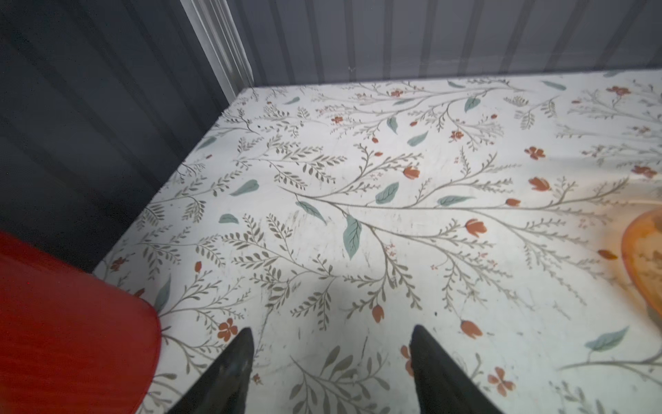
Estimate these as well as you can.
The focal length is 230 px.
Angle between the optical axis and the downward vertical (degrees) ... 40°
